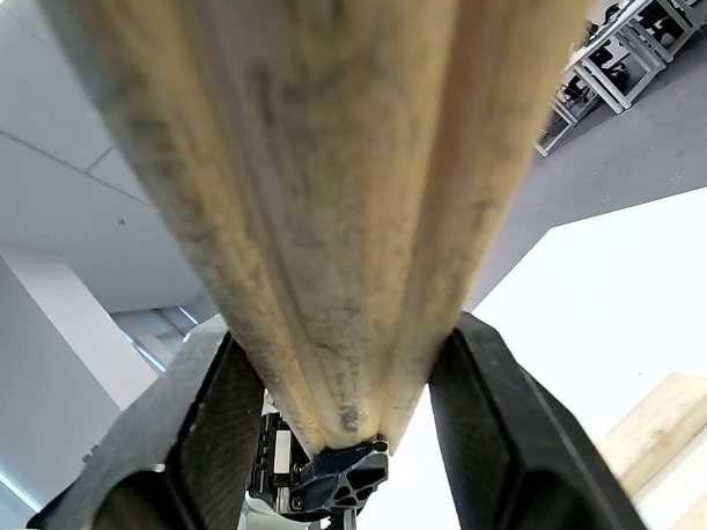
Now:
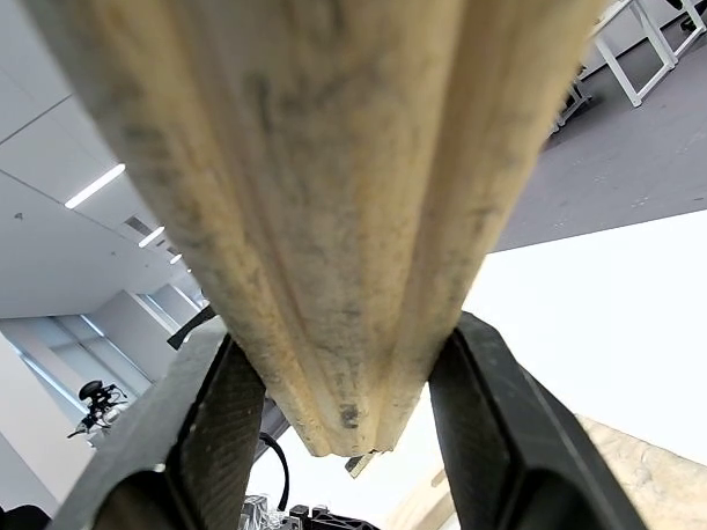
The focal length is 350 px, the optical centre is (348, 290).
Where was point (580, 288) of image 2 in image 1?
out of view
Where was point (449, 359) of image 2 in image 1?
on the gripper
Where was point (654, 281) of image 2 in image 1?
out of view
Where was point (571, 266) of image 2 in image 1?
out of view
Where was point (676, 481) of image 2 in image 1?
out of view
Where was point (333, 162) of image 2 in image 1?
moved
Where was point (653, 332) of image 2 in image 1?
out of view
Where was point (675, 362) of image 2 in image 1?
out of view
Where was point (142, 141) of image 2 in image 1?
on the gripper
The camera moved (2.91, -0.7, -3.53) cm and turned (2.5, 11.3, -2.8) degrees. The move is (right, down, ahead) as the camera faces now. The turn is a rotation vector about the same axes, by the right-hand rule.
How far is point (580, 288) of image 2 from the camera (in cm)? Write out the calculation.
Match in image 1: out of view, so can't triangulate
Estimated depth ≈ 42.1 cm
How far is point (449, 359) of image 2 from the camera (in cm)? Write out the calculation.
Match in image 1: it moves with the camera, so can't triangulate
Estimated depth ≈ 7.3 cm
